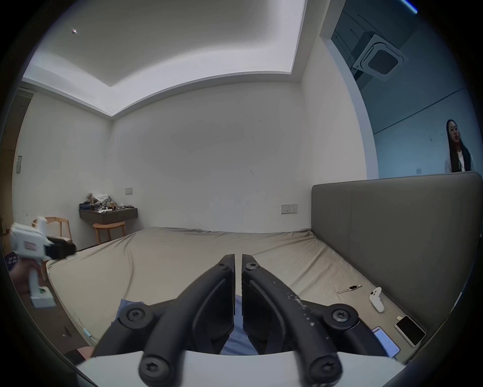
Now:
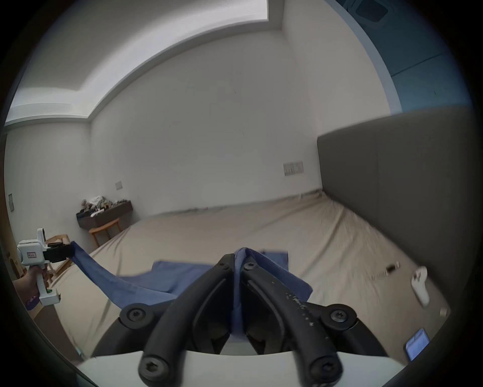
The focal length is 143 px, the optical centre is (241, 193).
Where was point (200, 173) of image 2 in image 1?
[209, 200]
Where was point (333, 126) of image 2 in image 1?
[326, 180]
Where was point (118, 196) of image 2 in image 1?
[125, 201]
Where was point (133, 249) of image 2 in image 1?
[143, 253]
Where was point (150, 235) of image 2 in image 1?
[158, 245]
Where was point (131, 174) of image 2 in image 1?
[143, 185]
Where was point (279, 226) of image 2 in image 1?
[272, 254]
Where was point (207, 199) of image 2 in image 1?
[211, 223]
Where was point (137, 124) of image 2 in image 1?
[160, 141]
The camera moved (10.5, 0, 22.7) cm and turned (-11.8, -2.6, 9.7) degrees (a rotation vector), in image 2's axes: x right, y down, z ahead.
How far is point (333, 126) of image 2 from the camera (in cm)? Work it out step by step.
Same point in image 1: (326, 180)
Lens distortion: too large to triangulate
Depth ≈ 80.0 cm
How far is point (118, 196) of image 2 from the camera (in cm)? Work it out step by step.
Same point in image 1: (125, 201)
Lens distortion: too large to triangulate
Depth ≈ 157.4 cm
